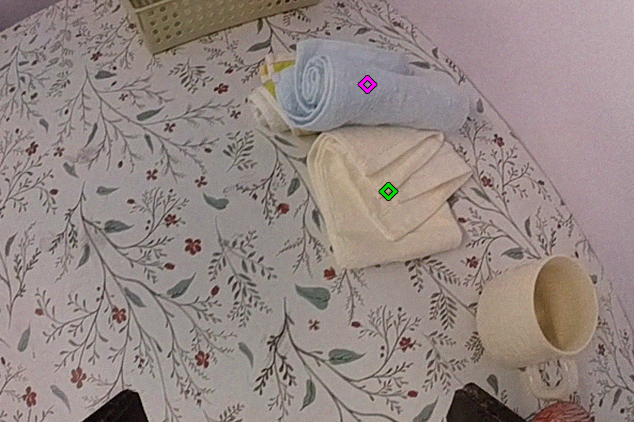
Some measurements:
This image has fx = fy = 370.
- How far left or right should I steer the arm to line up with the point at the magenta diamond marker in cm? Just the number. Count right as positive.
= +6.3
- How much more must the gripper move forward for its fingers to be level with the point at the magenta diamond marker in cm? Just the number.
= 25.3
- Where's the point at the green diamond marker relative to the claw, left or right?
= right
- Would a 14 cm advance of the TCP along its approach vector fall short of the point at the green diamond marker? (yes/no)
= yes
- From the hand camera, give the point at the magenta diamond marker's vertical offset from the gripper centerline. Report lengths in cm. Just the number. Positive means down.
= -7.2
